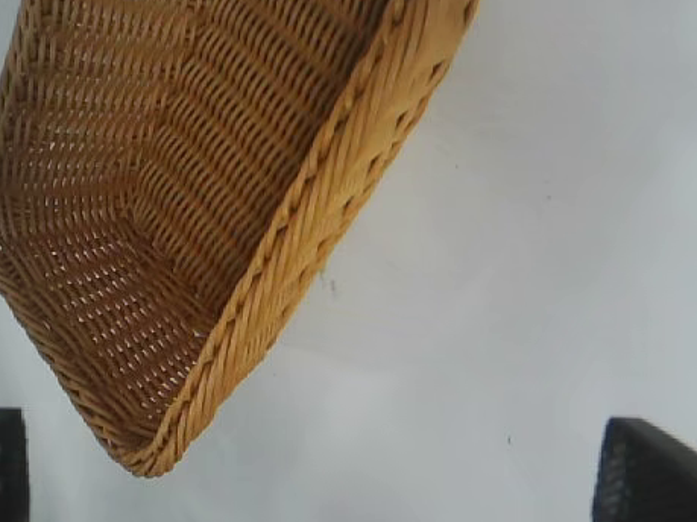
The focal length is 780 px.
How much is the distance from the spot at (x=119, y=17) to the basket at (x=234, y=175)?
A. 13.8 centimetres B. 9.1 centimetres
B
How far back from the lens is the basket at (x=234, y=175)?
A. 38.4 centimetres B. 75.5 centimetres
A
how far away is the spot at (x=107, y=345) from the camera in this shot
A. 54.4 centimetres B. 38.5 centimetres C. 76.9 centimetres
B
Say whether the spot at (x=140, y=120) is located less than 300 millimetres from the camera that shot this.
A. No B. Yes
A
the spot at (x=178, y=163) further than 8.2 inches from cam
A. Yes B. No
A
